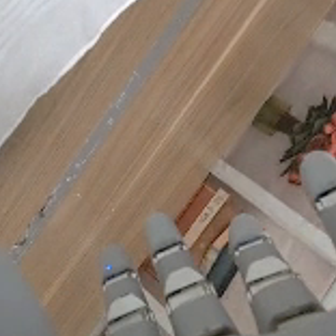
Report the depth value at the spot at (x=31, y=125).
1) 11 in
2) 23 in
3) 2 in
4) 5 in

1)

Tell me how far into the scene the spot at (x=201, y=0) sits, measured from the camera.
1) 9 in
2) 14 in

2)

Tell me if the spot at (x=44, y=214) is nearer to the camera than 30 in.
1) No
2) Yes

2)

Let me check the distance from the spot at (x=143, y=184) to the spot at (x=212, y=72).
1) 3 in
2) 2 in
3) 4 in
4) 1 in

3)

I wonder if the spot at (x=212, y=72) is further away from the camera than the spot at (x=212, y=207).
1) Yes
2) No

2)

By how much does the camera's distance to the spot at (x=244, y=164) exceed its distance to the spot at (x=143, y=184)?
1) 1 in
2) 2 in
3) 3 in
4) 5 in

4)

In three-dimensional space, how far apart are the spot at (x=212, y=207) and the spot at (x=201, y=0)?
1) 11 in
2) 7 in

1)

